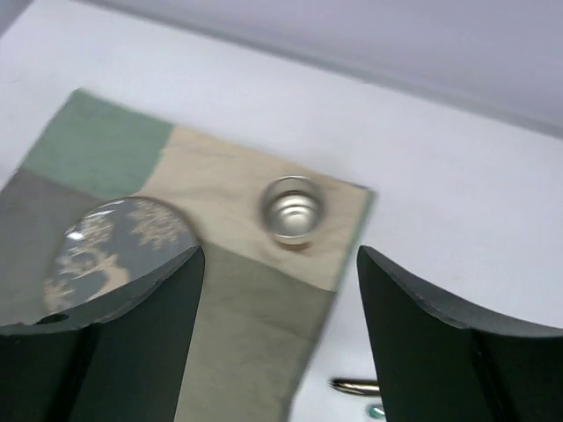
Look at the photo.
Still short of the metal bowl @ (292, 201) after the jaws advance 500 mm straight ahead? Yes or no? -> no
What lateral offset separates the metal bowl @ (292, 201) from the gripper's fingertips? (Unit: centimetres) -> right 1.5 cm
